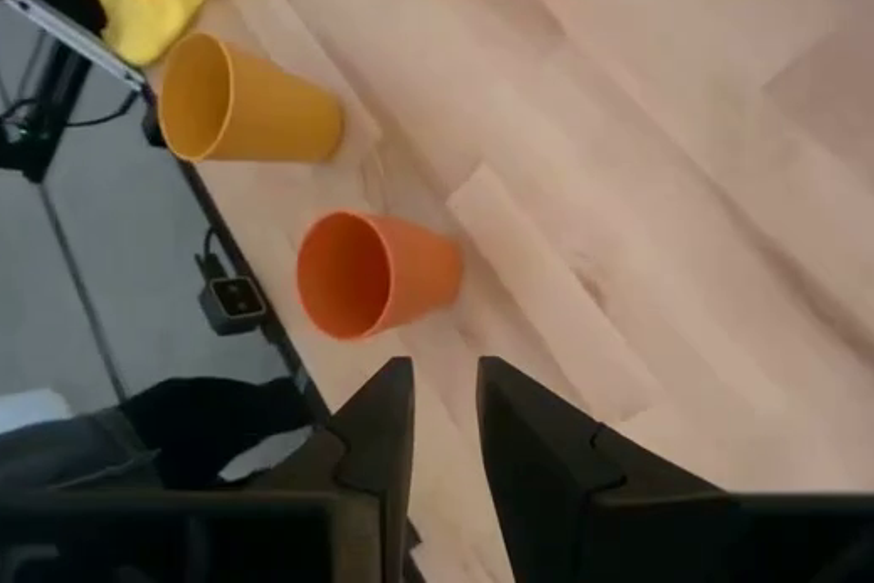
To bring the yellow cup at (242, 113) to the middle of the view, should the image content be dragged left or right?

right

Trimming the image upward from its lower edge, which of the yellow cup at (242, 113) or the red-orange cup at (362, 303) is the first to be trimmed off?

the red-orange cup

